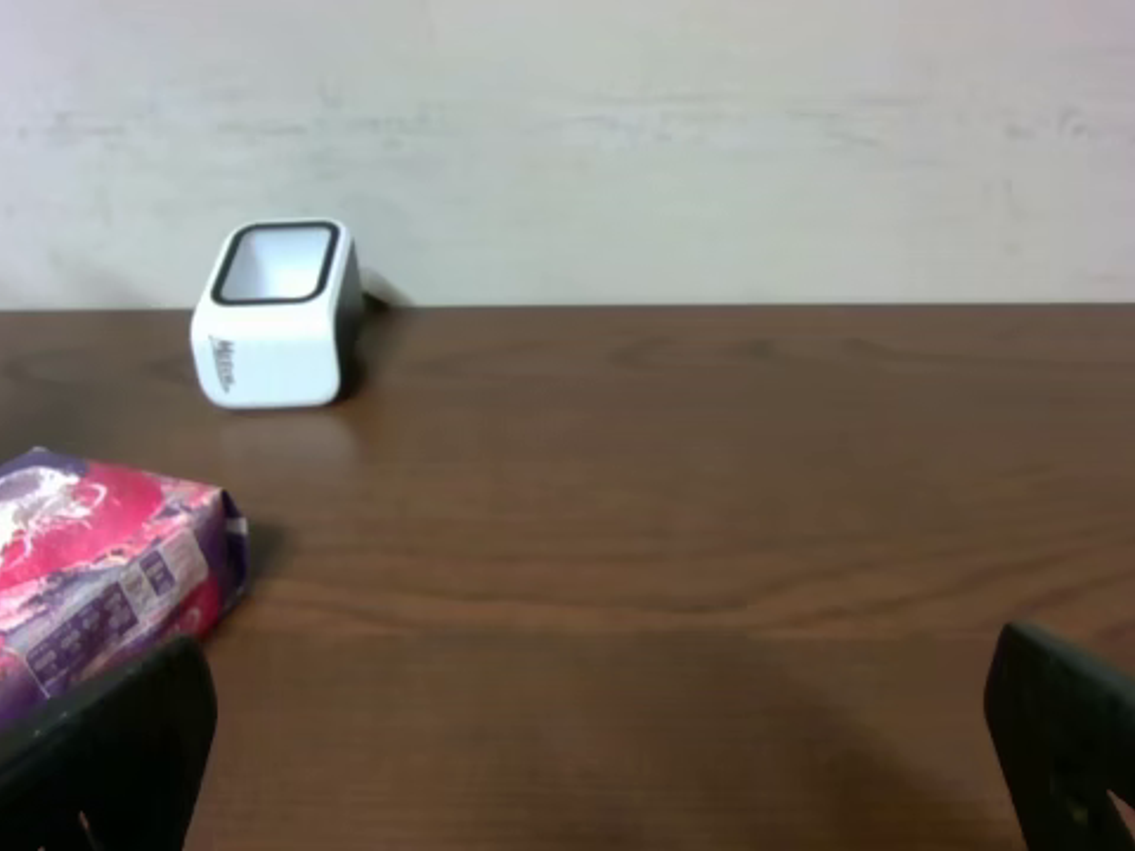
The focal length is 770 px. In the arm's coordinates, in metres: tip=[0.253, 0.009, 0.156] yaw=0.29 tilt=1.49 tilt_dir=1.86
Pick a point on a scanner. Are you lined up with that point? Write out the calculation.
Scanner: at (275, 317)
Going straight down, the gripper lands: below the picture
Gap right in the picture ≈ -0.192 m
Gap up in the picture ≈ 0.361 m
Picture right, in the arm's axes = (cos(yaw), sin(yaw)) = (cos(0.29), sin(0.29)) = (0.958, 0.286)
Picture up, in the arm's axes = (-sin(yaw), cos(yaw)) = (-0.286, 0.958)
Move = gap right × picture right + gap up × picture up = -0.192 × (0.958, 0.286) + 0.361 × (-0.286, 0.958) = (-0.287, 0.291) m
New position = tip + move = (0.253, 0.009) + (-0.287, 0.291) = (-0.034, 0.300) m
Distance to move = √((-0.287)² + 0.291²) = 0.409 m
Lined up (within 0.02 m)? 0.409 ≥ 0.02, so no
